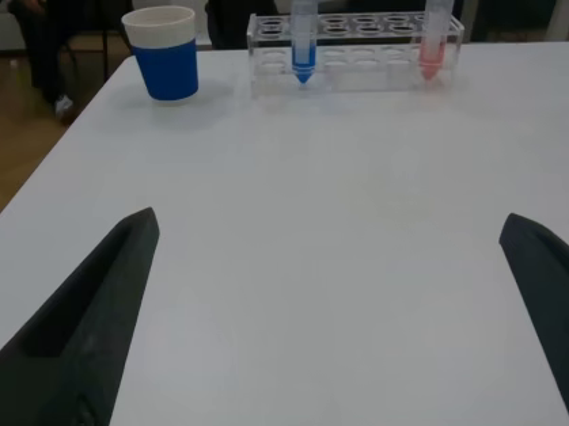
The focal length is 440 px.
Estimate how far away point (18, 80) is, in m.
2.28
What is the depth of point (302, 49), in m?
0.48
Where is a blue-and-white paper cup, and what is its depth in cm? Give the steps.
Pixel: (160, 26)
Edge pixels: (135, 55), (196, 52)
Size in the image = √((196 − 135)² + (55 − 52)²) = 61 px
Physical size ≈ 6.4 cm
Distance from the camera = focal length × physical size ÷ size in the image = 440 × 6.4 ÷ 61 = 46.2 cm
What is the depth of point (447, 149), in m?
0.42
